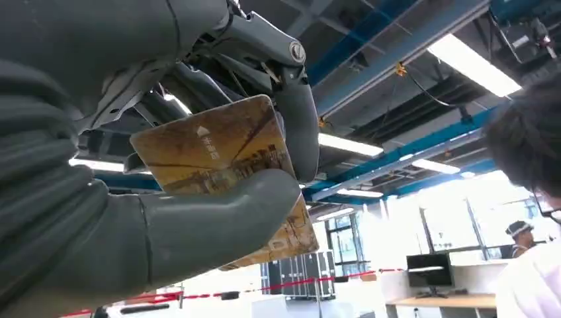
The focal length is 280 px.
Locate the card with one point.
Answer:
(219, 159)

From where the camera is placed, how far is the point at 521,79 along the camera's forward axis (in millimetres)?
2764
